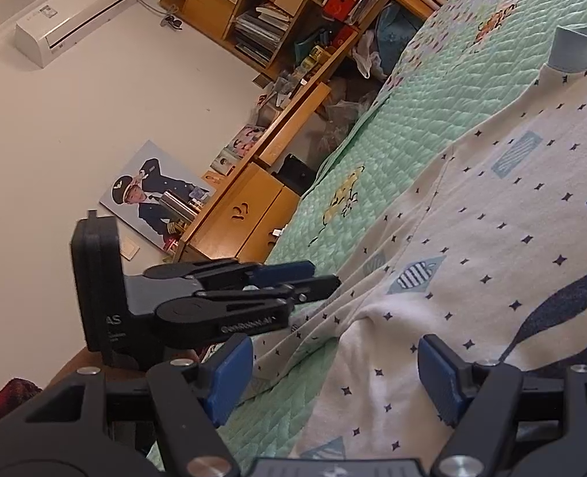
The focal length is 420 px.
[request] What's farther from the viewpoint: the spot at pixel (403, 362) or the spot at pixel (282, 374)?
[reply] the spot at pixel (282, 374)
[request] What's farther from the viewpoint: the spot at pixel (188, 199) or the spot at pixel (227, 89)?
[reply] the spot at pixel (227, 89)
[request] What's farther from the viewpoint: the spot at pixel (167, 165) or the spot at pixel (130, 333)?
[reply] the spot at pixel (167, 165)
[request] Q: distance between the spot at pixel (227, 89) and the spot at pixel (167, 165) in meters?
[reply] 0.686 m
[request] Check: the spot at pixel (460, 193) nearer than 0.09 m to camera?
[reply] no
